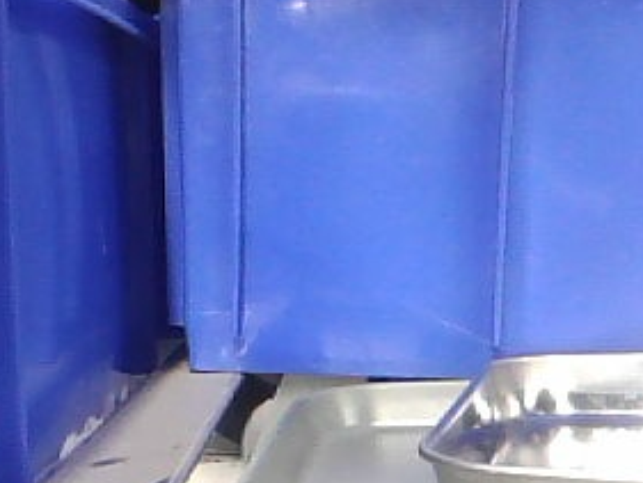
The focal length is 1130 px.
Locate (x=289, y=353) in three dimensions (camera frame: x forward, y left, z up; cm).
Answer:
(46.4, 1.3, -4.6)

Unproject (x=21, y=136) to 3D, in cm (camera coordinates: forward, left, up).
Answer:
(33.6, 9.0, 3.2)

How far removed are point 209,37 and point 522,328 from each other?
169mm

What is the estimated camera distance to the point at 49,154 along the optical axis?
0.364 m

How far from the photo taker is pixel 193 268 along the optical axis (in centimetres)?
45.9

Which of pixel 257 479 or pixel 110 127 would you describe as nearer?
pixel 257 479

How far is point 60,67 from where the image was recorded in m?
0.378

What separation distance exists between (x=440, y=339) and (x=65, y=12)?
19.6 centimetres

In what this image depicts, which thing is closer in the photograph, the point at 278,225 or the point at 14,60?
the point at 14,60

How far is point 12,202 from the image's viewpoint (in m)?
0.310

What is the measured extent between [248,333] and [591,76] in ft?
0.543

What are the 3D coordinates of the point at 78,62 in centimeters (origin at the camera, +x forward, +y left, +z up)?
(40.1, 8.6, 6.3)

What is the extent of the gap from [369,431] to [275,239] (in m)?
0.085

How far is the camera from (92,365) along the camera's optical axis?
40.8 centimetres

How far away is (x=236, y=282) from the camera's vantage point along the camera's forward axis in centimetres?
45.6

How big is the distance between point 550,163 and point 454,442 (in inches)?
5.36

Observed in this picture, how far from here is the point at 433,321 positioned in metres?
0.461

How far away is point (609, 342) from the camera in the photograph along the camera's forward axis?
1.503ft

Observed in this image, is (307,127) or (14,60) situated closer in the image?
(14,60)

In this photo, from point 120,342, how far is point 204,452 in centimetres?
10.5

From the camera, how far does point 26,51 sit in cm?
34.0
